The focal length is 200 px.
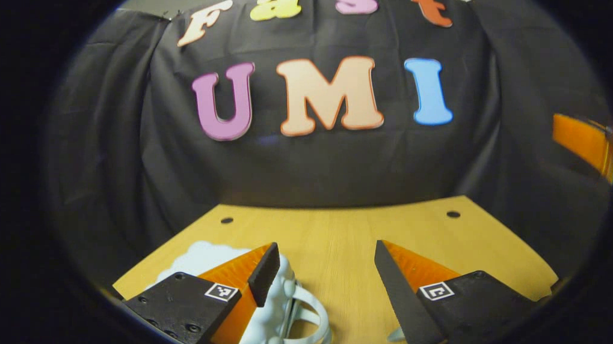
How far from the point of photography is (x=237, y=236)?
1.912 ft

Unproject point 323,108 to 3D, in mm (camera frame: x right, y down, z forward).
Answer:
(54, -244, 623)

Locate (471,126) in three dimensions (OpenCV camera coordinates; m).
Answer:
(0.657, -0.203, 0.543)

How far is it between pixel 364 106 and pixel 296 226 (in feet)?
1.709

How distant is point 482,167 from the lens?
1.733 feet

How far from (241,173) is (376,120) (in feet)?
1.859

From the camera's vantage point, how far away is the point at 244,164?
733 millimetres

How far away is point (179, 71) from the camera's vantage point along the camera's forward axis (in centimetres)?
63.2

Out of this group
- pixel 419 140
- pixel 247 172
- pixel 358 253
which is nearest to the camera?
pixel 358 253

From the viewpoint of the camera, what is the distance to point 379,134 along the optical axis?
2.071 feet

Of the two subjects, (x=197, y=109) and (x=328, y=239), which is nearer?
(x=328, y=239)

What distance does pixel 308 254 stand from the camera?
1.559 feet

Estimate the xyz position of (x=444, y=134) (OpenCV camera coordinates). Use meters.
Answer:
(0.518, -0.159, 0.580)

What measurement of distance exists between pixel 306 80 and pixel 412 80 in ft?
1.277

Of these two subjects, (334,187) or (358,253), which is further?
(334,187)

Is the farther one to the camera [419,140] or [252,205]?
[252,205]

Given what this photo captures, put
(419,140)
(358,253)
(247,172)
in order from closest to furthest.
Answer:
(358,253)
(419,140)
(247,172)

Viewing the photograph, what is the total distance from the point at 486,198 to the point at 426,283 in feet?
2.655

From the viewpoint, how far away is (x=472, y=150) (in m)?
0.562

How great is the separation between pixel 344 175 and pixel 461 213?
471mm

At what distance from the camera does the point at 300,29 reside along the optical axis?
0.539 metres

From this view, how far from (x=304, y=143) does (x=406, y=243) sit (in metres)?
0.496

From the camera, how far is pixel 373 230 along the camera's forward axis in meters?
0.540
